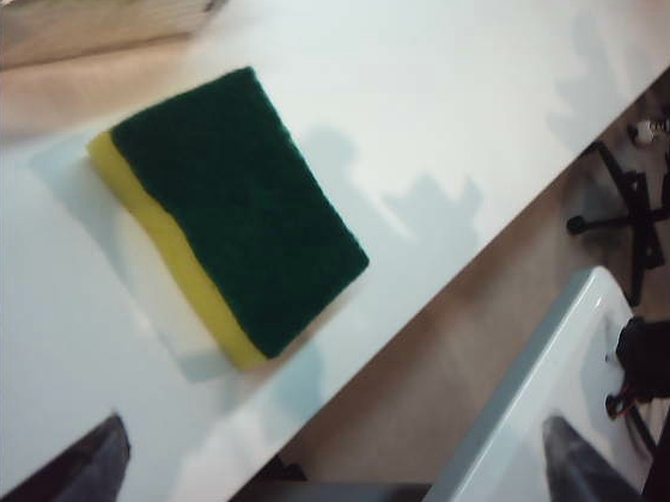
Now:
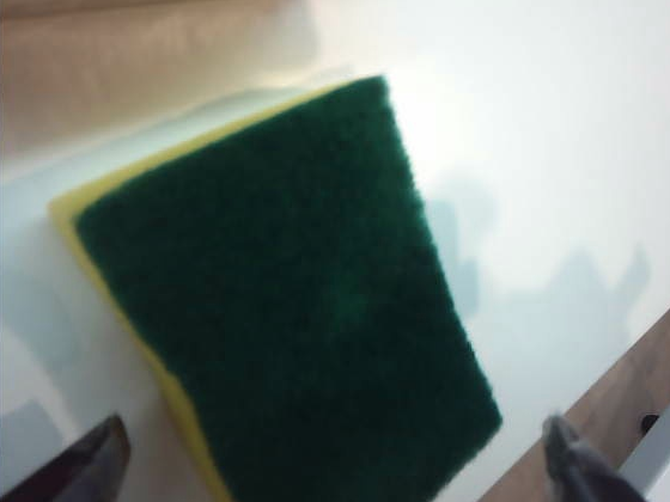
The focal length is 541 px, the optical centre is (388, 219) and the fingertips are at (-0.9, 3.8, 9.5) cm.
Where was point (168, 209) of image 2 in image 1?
[152, 128]
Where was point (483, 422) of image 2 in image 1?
[356, 260]
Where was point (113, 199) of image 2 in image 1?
[126, 121]
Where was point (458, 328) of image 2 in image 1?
[328, 204]
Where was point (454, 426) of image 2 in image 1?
[337, 259]
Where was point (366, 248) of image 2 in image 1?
[260, 156]
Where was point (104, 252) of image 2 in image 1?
[125, 146]
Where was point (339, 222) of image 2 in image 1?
[241, 142]
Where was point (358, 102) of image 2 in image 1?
[239, 79]
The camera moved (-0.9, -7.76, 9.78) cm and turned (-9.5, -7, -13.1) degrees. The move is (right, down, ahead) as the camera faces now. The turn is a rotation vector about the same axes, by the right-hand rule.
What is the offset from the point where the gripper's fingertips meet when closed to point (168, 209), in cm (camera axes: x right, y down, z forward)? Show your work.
Match in image 1: (152, 128)
Lens distortion: small
Corrected for the turn = (152, 128) rotated by (9.5, 7, 13.1) degrees = (254, -6)
Disparity in y = -6 − 209 = -215 px
Pixels from centre = -6 − 219 = -225 px
Depth = (focal length × move down − pixels from centre × move ahead) / disparity = (541 × (-7.76) − (-225) × 9.78) / (-215) = (-4198.16 − (-2200.5)) / (-215) = -1997.66 / (-215) = 9.3 cm
Right of the camera = (x − centre x) × depth / focal length = (168 − 388) × 9.3 / 541 = -3.8 cm
Down from the camera = (y − centre y) × depth / focal length = (209 − 219) × 9.3 / 541 = -0.2 cm
From the fingertips = (right, down, depth) − fingertips = (-3.8, -0.2, 9.3) − (-0.9, 3.8, 9.5) = (-2.9, -4.0, -0.2) cm
Between the fingers? no
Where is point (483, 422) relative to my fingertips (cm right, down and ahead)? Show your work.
Match in image 1: (356, 260)
Lens distortion: small
Corrected for the turn = (356, 260) rotated by (9.5, 7, 13.1) degrees = (424, 170)
Disparity in y = 170 − 422 = -252 px
Pixels from centre = 170 − 219 = -49 px
Depth = (focal length × move down − pixels from centre × move ahead) / disparity = (541 × (-7.76) − (-49) × 9.78) / (-252) = (-4198.16 − (-479.22)) / (-252) = -3718.94 / (-252) = 14.8 cm
Right of the camera = (x − centre x) × depth / focal length = (483 − 388) × 14.8 / 541 = 2.6 cm
Down from the camera = (y − centre y) × depth / focal length = (422 − 219) × 14.8 / 541 = 5.6 cm
From the fingertips = (right, down, depth) − fingertips = (2.6, 5.6, 14.8) − (-0.9, 3.8, 9.5) = (3.5, 1.8, 5.3) cm
Between the fingers? no
